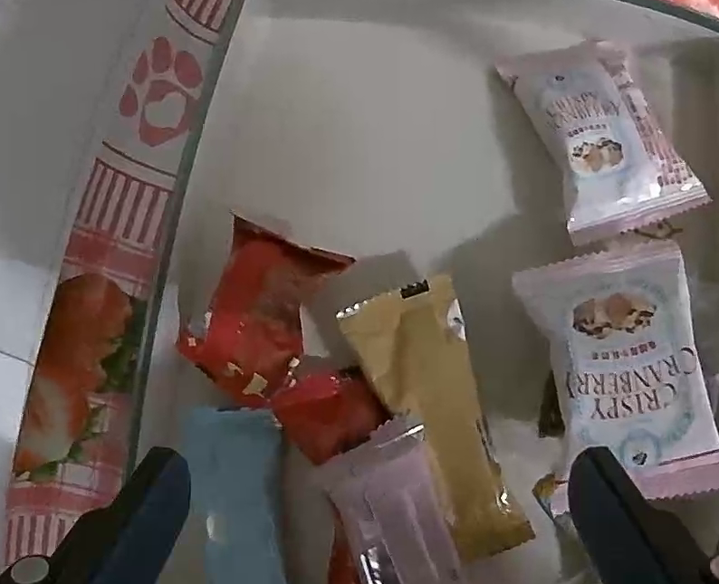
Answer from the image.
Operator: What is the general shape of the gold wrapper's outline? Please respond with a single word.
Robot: Rectangular
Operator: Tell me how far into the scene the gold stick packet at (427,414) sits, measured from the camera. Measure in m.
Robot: 0.174 m
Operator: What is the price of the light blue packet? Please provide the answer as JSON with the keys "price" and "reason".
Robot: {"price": null, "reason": "The price cannot be determined from the photo."}
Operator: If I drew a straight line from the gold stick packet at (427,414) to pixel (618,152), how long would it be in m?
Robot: 0.113 m
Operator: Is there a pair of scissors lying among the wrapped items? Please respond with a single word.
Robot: No
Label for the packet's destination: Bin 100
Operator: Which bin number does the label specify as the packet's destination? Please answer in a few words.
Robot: Bin 100
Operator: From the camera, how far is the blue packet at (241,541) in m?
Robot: 0.182 m
